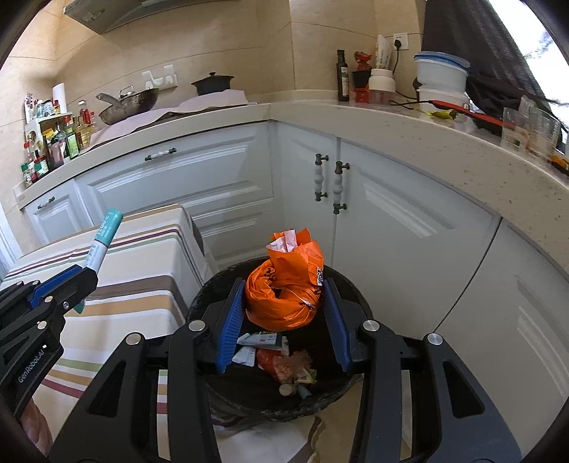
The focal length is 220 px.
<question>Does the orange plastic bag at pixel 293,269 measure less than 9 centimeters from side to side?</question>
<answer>Yes.</answer>
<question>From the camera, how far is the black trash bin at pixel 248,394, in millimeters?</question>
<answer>About 284 millimeters.</answer>
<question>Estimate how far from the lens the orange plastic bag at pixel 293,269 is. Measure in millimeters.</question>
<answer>About 108 millimeters.</answer>
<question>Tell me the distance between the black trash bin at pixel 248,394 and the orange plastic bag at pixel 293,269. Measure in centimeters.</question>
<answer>About 31.5 centimeters.</answer>
